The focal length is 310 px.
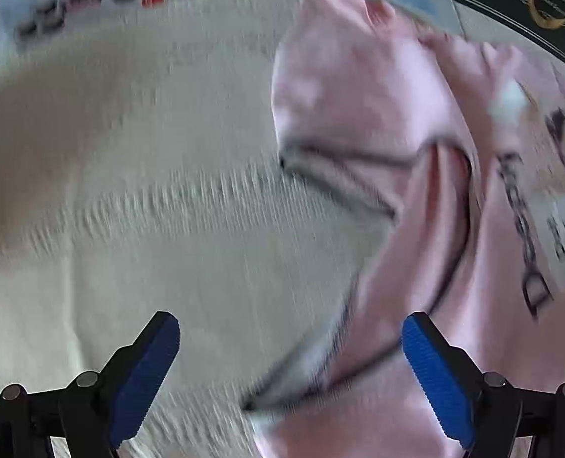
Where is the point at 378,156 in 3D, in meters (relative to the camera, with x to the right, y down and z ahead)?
(0.061, -0.046, 0.185)

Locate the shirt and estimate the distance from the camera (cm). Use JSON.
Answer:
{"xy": [424, 142], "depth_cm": 18.7}

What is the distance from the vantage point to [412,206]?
6.69 inches

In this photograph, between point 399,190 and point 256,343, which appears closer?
point 256,343

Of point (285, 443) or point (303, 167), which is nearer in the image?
point (285, 443)

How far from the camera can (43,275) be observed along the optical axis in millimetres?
149

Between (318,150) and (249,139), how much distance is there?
44mm

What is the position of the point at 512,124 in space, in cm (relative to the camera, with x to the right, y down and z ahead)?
(21.7, -9.9, 21.8)

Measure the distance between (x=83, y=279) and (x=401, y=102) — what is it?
0.815ft

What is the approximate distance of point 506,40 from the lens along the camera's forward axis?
29.4 centimetres

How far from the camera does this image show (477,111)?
217 millimetres

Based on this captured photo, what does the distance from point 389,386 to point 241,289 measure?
9.4 cm

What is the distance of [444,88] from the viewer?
19.0 centimetres

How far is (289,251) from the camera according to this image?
165 mm

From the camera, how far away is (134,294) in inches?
5.94

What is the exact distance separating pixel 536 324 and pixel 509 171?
0.387ft

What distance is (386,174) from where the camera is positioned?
180 mm

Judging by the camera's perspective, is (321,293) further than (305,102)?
No
